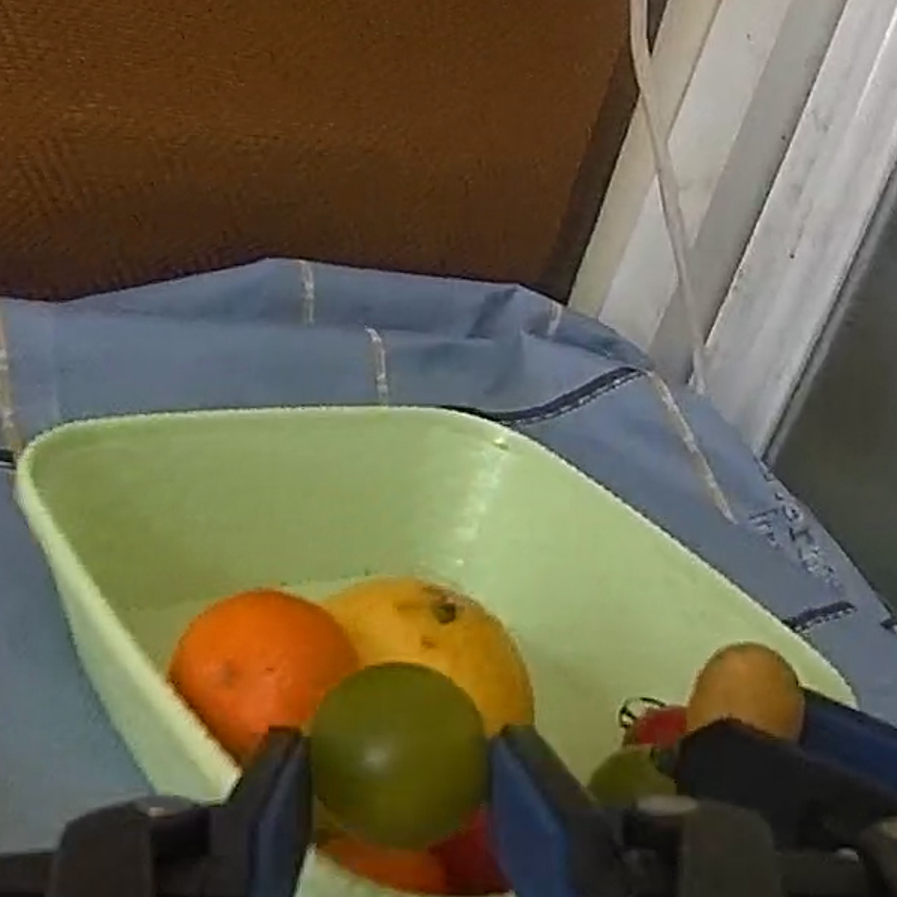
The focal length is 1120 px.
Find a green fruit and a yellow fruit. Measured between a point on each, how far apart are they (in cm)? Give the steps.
Green fruit: at (401, 746), depth ≈ 14.6 cm
Yellow fruit: at (417, 624), depth ≈ 22.9 cm
Offset in the image plane ≈ 0.7 cm
Depth offset = 22.9 − 14.6 = 8.3 cm
Total distance = √(offset in the image plane² + depth offset²) = √(0.7² + 8.3²) = 8.3 cm
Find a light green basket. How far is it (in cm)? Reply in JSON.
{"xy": [167, 515], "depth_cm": 29.8}
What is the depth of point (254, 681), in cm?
20.1
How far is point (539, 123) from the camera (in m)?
0.513
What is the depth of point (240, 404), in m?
0.399
